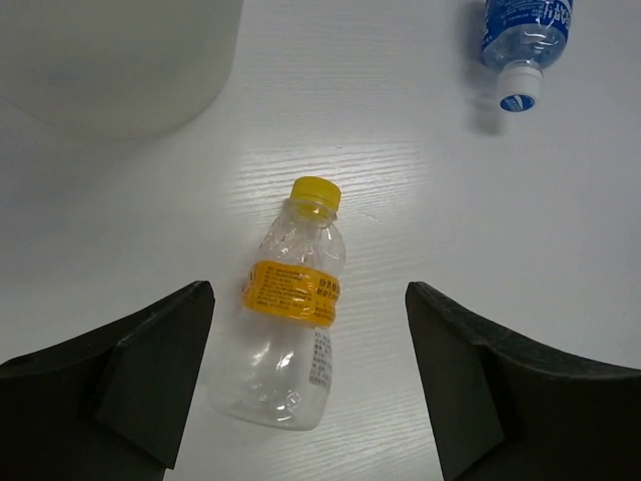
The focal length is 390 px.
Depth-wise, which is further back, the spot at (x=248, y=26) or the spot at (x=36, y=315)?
The spot at (x=248, y=26).

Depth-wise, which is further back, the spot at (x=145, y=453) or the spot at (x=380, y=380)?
The spot at (x=380, y=380).

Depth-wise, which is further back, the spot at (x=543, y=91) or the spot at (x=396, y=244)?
The spot at (x=543, y=91).

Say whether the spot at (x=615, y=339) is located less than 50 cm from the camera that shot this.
Yes.

